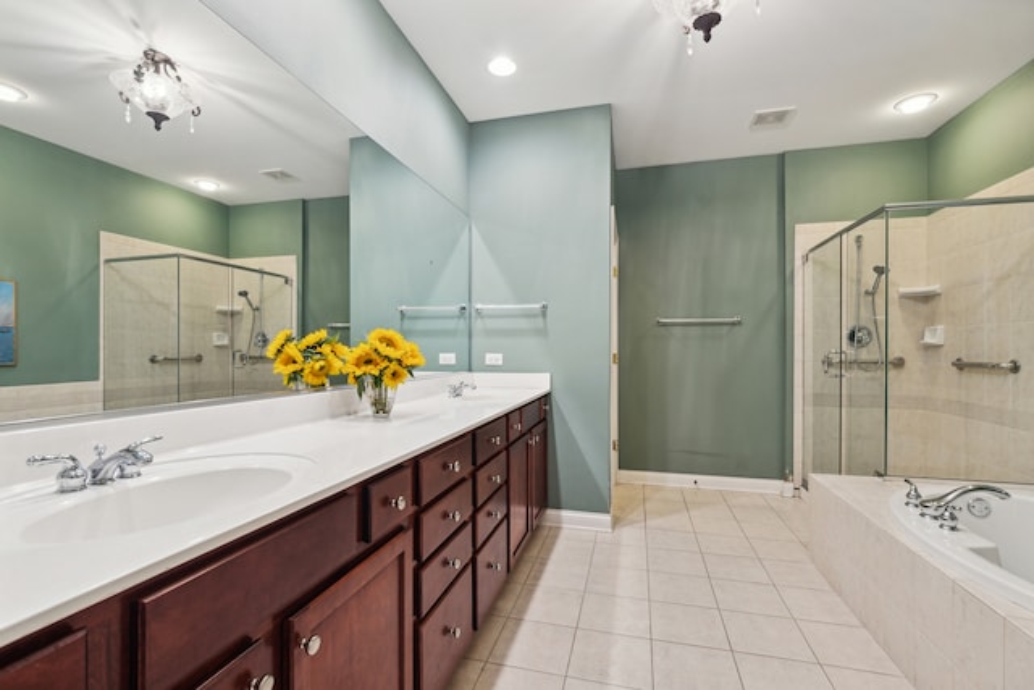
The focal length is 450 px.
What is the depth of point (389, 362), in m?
1.609
